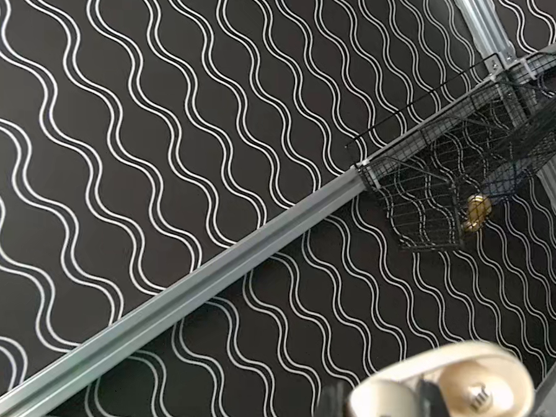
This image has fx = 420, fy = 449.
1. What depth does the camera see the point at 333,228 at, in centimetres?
54.0 centimetres
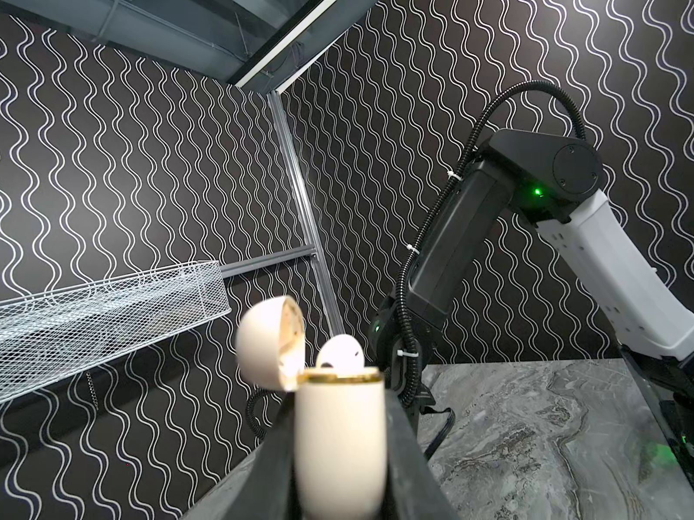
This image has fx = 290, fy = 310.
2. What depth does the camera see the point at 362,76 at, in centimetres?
82.2 centimetres
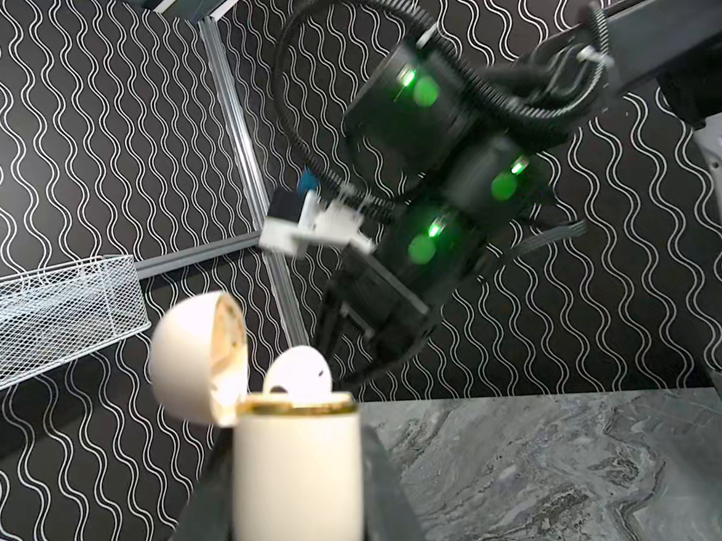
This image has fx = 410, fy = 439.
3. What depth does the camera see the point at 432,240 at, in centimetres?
25.9 centimetres
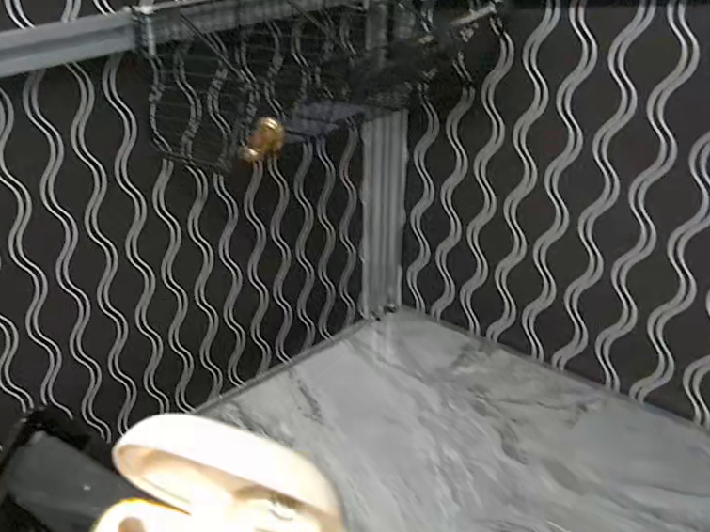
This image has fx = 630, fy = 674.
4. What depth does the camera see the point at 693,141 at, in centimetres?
69.8 centimetres
